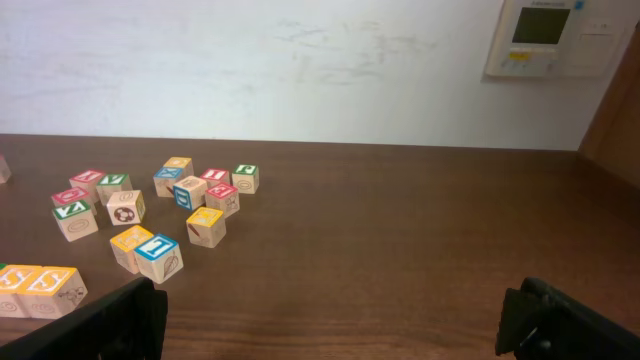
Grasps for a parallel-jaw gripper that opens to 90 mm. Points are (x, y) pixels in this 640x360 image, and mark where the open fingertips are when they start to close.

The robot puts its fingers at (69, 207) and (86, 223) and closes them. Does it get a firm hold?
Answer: No

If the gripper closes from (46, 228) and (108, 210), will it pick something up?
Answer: Yes

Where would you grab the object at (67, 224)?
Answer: [[48, 226], [105, 210]]

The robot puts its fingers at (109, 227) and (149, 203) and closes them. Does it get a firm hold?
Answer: Yes

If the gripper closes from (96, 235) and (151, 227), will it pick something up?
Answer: No

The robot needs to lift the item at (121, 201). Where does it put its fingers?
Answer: [[105, 216], [152, 212]]

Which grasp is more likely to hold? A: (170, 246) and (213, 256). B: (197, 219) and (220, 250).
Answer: B

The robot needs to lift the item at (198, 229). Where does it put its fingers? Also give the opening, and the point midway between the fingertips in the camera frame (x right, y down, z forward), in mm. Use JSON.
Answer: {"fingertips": [[178, 232], [234, 239]], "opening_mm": 65, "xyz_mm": [-124, 63, 363]}

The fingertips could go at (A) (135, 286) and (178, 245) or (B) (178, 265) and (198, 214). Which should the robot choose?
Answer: A

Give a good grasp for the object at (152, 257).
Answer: [[104, 259], [191, 266]]

